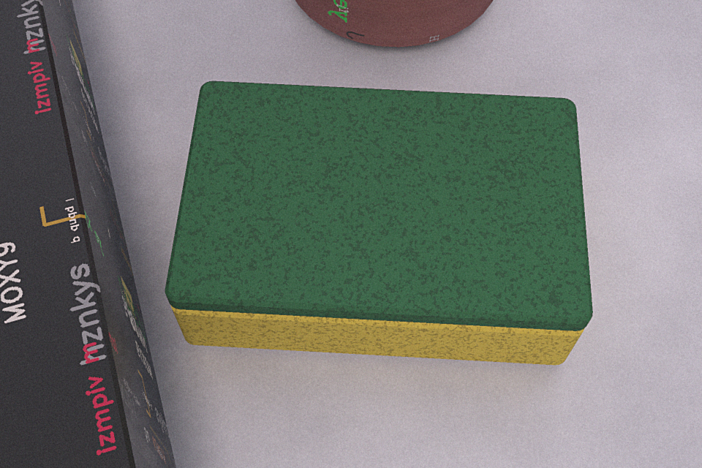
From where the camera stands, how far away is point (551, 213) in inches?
7.98

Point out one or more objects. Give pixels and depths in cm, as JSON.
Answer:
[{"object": "sponge", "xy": [382, 224], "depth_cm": 20.1}]

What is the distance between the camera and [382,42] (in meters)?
0.254

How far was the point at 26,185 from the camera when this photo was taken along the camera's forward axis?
0.558ft

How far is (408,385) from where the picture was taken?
213 millimetres

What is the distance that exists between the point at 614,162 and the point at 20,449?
0.560 feet

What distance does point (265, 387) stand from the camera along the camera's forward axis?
212mm

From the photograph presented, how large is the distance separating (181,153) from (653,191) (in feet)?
0.428

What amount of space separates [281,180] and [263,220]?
0.011 m

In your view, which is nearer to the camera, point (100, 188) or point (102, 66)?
point (100, 188)

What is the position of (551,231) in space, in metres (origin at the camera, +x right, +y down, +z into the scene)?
(0.046, -0.001, 0.200)

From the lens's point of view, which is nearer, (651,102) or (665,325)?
(665,325)

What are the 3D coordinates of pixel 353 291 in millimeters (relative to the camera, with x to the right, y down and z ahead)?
(1, 13, 193)

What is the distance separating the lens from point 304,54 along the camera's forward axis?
262mm

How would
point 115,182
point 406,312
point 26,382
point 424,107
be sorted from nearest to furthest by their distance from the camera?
point 26,382 < point 406,312 < point 424,107 < point 115,182

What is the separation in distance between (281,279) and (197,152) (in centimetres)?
4.0

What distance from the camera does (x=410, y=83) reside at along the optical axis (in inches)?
10.11

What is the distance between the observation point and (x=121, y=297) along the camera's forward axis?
189 millimetres
